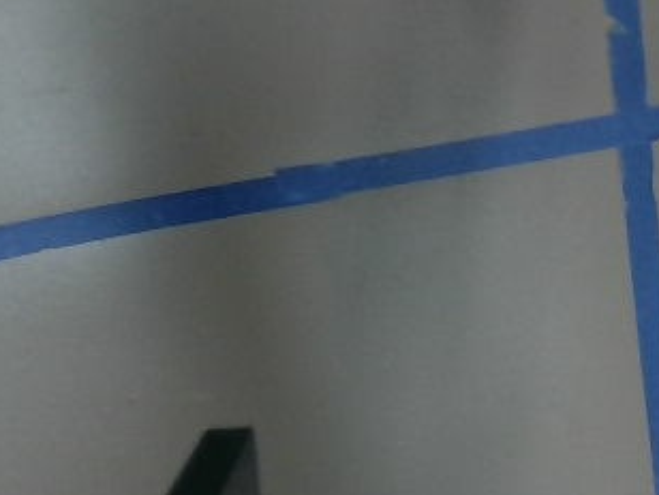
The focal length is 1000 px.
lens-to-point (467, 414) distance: 30.6 centimetres
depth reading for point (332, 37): 26.8 centimetres
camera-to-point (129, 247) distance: 29.2 centimetres
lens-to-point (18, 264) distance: 29.5 centimetres
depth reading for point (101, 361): 30.5 centimetres
